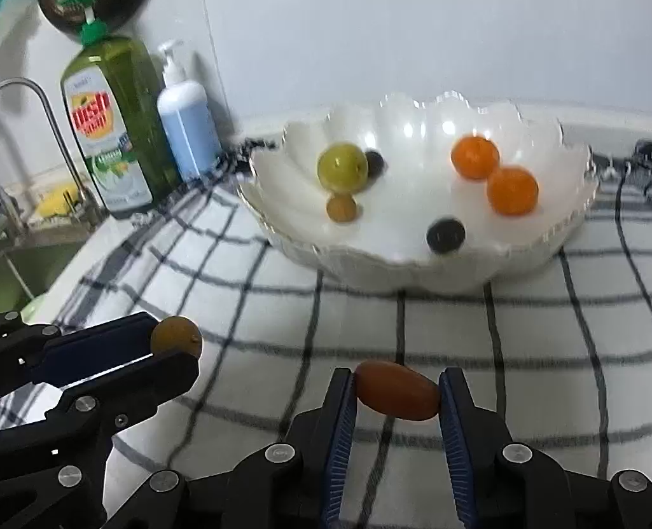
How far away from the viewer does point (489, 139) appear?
0.343 m

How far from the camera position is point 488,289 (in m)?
0.260

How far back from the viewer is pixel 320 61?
1.344ft

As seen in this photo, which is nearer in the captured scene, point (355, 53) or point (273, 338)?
point (273, 338)

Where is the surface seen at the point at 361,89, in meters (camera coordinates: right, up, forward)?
(0.035, 0.203, 0.422)

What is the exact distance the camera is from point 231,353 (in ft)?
0.862

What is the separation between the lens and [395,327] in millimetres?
252

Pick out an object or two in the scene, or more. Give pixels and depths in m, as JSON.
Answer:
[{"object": "reddish-brown oval fruit", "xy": [397, 391], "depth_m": 0.115}]

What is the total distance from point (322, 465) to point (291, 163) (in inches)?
12.81

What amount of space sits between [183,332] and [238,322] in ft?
0.455

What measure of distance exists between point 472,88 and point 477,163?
4.66 inches

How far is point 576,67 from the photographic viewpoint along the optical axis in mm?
335

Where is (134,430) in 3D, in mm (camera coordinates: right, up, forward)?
(-134, -108, 226)

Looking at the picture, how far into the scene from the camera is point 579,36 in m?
0.311

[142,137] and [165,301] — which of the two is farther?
[142,137]

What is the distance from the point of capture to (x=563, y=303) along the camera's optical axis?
234 mm

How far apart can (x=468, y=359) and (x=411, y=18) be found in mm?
349
